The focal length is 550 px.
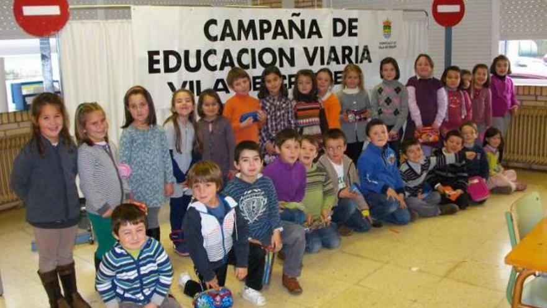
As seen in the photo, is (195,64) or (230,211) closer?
(230,211)

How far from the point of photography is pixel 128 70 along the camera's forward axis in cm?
475

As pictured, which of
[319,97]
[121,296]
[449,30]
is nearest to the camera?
[121,296]

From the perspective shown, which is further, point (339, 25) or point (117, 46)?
point (339, 25)

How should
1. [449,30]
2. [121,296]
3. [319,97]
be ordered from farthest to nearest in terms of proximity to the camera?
[449,30] → [319,97] → [121,296]

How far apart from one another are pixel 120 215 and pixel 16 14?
189cm

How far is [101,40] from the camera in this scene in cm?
461

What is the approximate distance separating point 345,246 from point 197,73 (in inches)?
79.1

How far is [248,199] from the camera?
356 cm

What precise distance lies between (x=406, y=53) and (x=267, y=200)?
408 centimetres

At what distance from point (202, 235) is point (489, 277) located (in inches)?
79.4

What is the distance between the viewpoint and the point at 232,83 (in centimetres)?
482

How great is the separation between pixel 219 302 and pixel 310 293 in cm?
67

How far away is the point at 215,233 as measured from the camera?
130 inches

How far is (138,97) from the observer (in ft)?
12.2

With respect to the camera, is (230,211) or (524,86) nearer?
(230,211)

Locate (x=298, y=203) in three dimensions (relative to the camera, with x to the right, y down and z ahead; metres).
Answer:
(0.18, 0.37, 4.11)

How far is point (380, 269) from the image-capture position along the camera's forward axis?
157 inches

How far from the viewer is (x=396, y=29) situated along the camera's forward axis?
6746 millimetres

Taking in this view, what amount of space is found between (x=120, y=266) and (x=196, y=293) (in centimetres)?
92

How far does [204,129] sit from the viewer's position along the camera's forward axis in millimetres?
4328

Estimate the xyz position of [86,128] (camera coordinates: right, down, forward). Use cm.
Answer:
(-117, -16, 342)

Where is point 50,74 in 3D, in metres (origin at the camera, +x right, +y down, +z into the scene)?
(-1.69, -0.60, 4.16)
